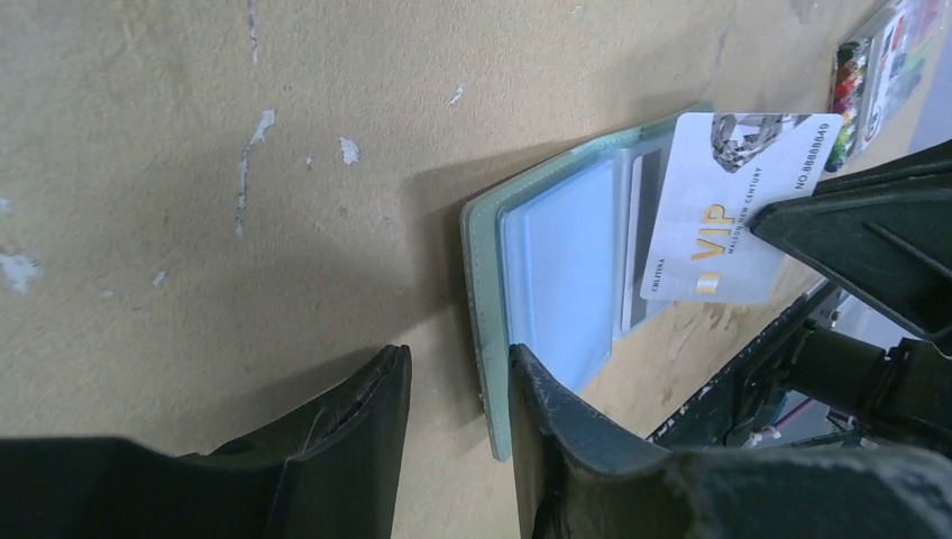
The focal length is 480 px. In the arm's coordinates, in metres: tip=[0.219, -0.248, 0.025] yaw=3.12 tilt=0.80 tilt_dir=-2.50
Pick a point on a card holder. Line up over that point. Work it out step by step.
Card holder: at (557, 227)
Where the gripper would land: (424, 332)
Error right in the picture ~ 0.044 m
Error up in the picture ~ 0.032 m
Picture right, in the arm's axes = (cos(yaw), sin(yaw)) = (cos(3.12), sin(3.12)) = (-1.000, 0.022)
Picture up, in the arm's axes = (-sin(yaw), cos(yaw)) = (-0.022, -1.000)
Move = error right * picture right + error up * picture up = 0.044 * (-1.000, 0.022) + 0.032 * (-0.022, -1.000) = (-0.045, -0.031) m
New position = tip + move = (0.219, -0.248) + (-0.045, -0.031) = (0.174, -0.279) m
Length of the move = sqrt((-0.045)**2 + (-0.031)**2) = 0.055 m
Already lined up (within 0.02 m)? 0.055 >= 0.02, so no
